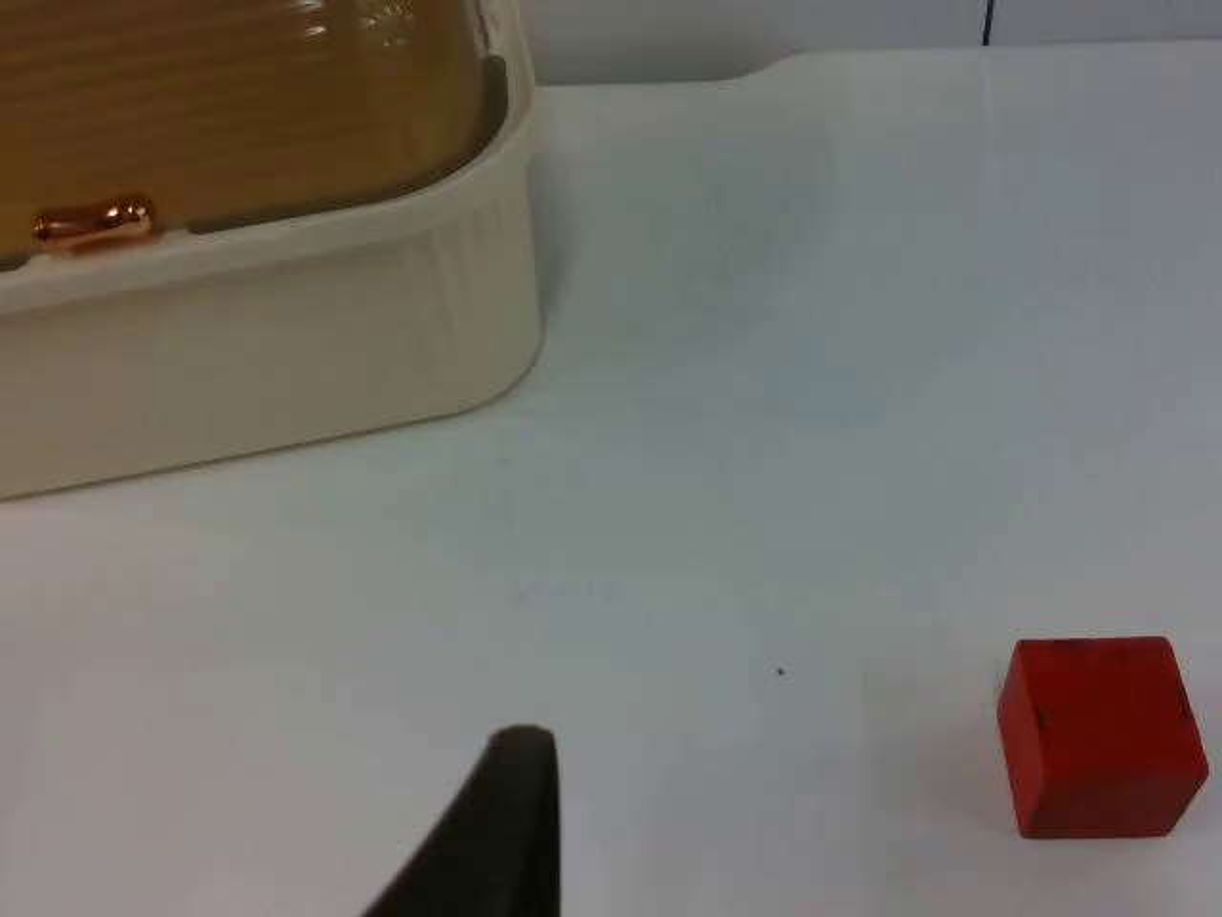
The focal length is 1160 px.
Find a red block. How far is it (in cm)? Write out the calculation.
Location: (1104, 736)
Opposite edges: (1100, 639), (1106, 838)
Apparent size = sqrt((1106 - 1100)^2 + (838 - 639)^2) = 199 px
Real size ≈ 6.6 cm
Depth = focal length * real size / apparent size = 1160 * 6.6 / 199 = 38.5 cm
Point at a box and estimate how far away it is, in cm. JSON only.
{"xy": [270, 363], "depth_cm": 50.0}
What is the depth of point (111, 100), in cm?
41.5
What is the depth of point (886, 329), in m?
0.563
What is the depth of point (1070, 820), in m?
0.384
